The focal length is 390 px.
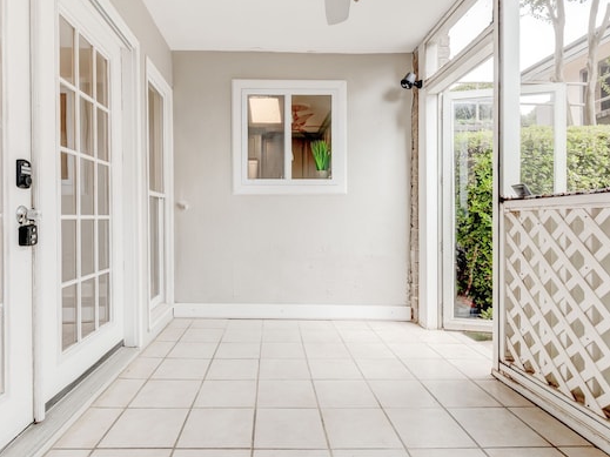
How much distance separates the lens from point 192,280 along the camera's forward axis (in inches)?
148

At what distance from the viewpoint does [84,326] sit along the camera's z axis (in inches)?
85.5

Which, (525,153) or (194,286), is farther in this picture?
(194,286)

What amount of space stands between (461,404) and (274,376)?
1.05 m

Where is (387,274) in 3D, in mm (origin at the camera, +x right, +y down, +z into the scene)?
(789, 440, 3802)

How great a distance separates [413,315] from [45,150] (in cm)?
320

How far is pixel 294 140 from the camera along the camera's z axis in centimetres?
378

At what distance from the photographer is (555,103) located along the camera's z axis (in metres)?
2.40

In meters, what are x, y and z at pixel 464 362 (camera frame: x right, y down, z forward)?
(1.08, 0.91, 2.70)

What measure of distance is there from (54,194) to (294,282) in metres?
2.36

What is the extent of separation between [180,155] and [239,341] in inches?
71.8

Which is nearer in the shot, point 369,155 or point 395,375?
point 395,375

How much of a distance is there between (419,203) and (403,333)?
3.78 feet

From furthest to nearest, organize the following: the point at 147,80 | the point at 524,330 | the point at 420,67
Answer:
the point at 420,67, the point at 147,80, the point at 524,330

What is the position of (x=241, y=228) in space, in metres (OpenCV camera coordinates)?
(-0.61, 0.00, 3.75)

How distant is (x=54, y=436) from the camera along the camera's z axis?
1.63 m

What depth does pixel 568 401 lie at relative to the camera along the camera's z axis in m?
1.88

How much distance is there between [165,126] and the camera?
3552 millimetres

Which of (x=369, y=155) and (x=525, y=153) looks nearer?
(x=525, y=153)

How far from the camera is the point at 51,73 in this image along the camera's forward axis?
1.76 meters

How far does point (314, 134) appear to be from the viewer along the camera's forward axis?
3800 millimetres

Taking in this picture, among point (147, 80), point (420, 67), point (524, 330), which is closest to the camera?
point (524, 330)

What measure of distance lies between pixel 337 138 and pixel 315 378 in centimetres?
225
